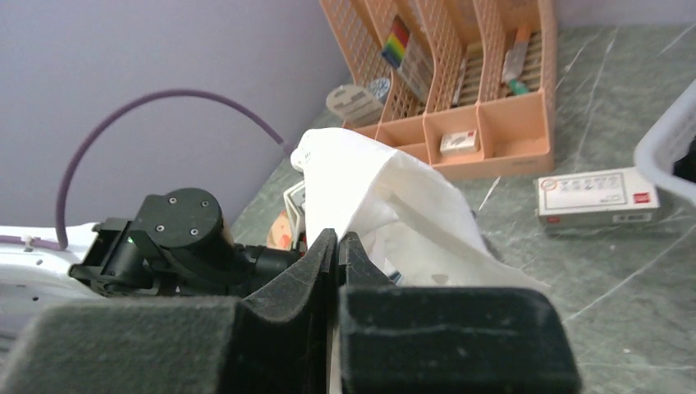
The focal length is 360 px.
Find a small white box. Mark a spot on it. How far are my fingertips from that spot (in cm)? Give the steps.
Where the fingertips would meet: at (340, 240), depth ≈ 14.9 cm
Small white box: at (607, 197), depth ≈ 38.7 cm
Forward = object depth - fingertip depth = 38.7 - 14.9 = 23.8 cm
Right of the fingertips ≈ 28.4 cm
Down from the fingertips ≈ -1.6 cm
Distance = √(forward² + right² + down²) = √(23.8² + 28.4² + (-1.6)²) = 37.1 cm
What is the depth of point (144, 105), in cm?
66.3
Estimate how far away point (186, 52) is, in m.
0.681
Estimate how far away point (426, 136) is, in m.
0.535
